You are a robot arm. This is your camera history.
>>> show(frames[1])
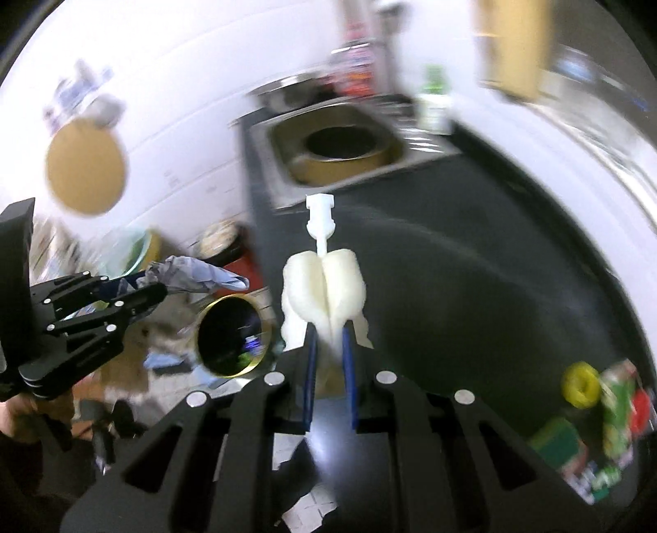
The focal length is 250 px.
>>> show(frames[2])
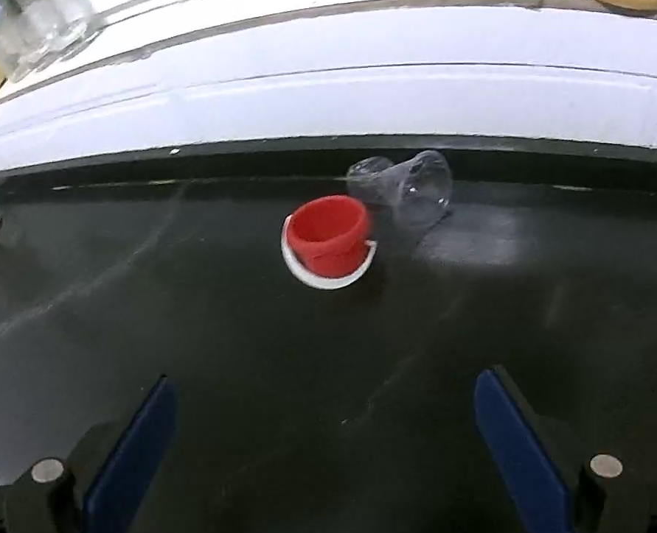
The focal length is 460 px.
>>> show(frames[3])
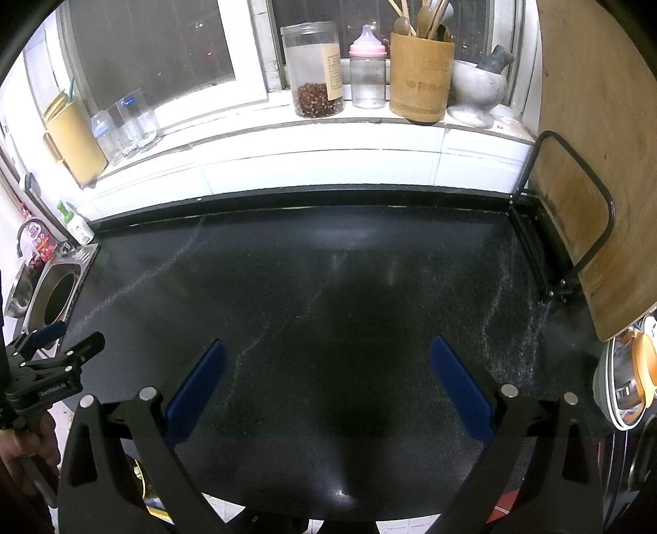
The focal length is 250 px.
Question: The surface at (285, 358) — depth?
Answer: 32.0 centimetres, roughly.

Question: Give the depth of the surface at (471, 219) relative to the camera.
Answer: 42.9 centimetres from the camera.

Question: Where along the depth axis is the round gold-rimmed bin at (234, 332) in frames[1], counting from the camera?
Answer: Maybe 81.1 centimetres.

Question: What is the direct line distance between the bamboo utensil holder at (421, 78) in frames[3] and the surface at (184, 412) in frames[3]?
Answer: About 41.2 centimetres apart.

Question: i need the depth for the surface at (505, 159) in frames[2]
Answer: The depth is 35.7 centimetres.

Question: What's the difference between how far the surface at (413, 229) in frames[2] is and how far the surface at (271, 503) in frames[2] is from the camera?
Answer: The surface at (413, 229) in frames[2] is 9.5 centimetres farther back.

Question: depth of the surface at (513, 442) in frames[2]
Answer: About 9.1 centimetres from the camera.

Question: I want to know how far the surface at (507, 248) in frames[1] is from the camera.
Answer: Approximately 32.3 centimetres.

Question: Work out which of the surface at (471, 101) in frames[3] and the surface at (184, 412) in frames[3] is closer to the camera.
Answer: Should be the surface at (184, 412) in frames[3].

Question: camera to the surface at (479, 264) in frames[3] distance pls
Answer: The surface at (479, 264) in frames[3] sits about 37.3 centimetres away.

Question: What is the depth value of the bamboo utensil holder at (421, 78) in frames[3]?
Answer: About 26.2 centimetres from the camera.

